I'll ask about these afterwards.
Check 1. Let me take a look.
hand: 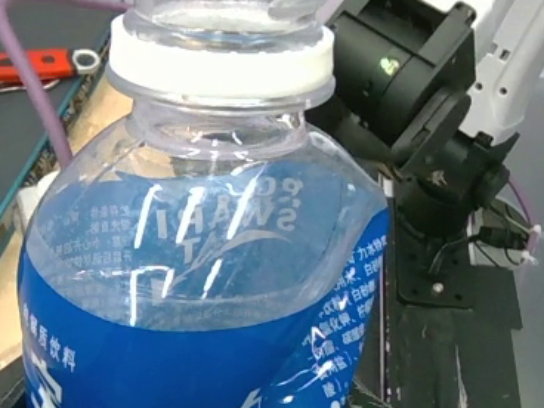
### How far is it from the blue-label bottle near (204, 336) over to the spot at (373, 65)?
27.4cm.

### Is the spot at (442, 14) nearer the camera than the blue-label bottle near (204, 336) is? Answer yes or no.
No.

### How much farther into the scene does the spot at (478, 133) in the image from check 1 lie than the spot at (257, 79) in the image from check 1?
44.7cm.

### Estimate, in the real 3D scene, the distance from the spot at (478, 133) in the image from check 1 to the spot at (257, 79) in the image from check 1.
47.8cm.

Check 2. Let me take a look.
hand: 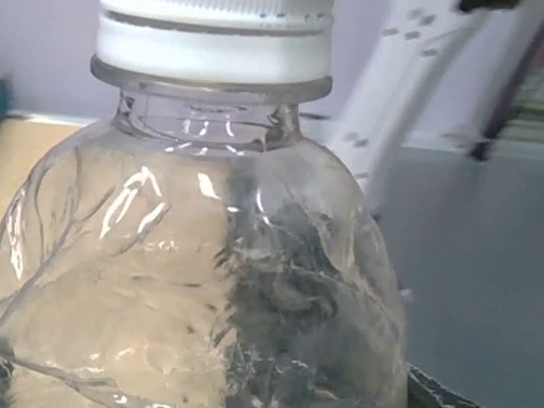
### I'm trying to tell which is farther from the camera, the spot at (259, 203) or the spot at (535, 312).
The spot at (535, 312).

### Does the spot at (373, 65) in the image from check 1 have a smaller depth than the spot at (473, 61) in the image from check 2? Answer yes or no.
Yes.

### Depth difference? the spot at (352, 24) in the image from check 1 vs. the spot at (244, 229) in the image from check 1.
25.8cm.

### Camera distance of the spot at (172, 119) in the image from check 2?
9.5cm.

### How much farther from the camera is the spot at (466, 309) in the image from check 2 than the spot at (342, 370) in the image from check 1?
61.1cm.

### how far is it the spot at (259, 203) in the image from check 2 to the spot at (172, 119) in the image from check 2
1.8cm.

